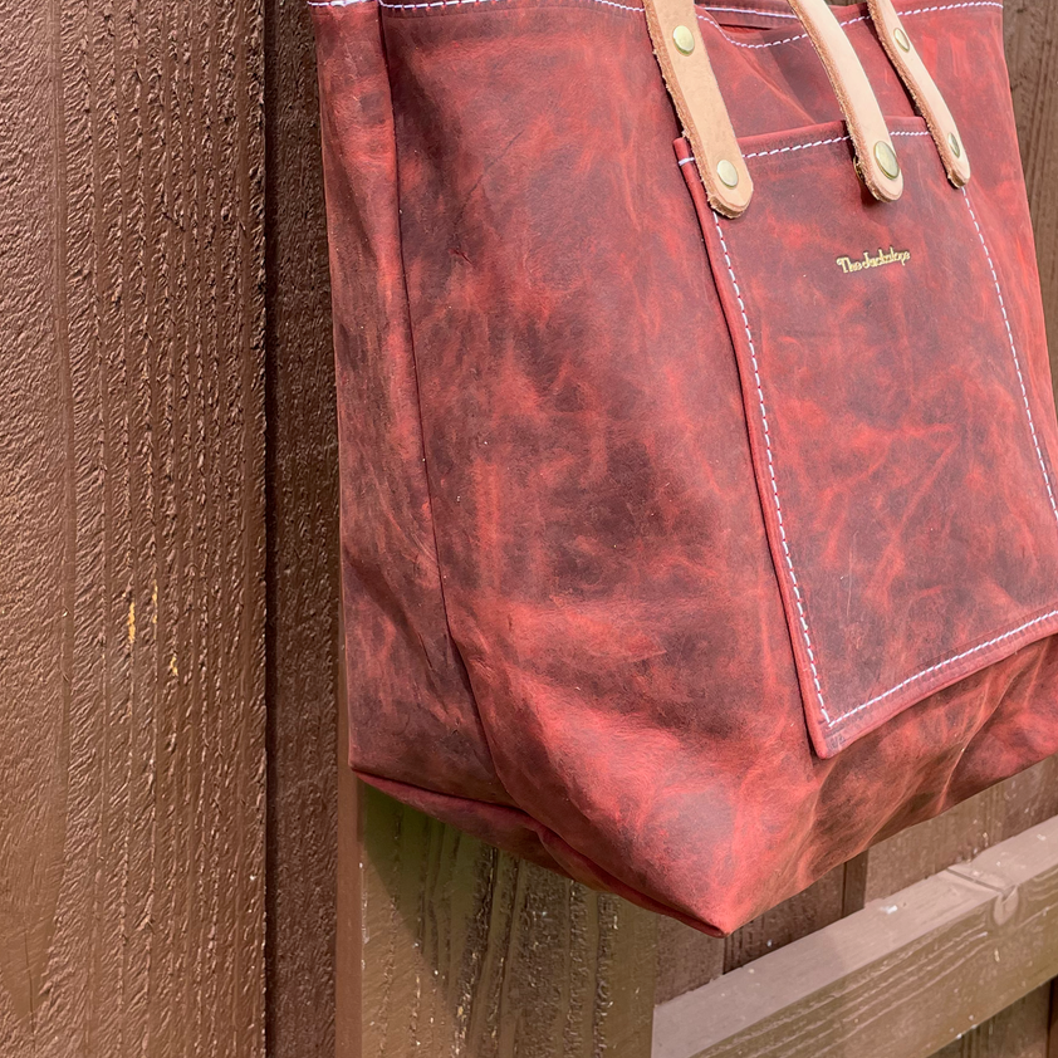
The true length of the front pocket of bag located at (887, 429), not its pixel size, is 0.194 m.
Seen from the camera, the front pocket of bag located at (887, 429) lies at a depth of 0.650 m.
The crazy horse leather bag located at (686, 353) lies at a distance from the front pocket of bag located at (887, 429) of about 0.097 m.
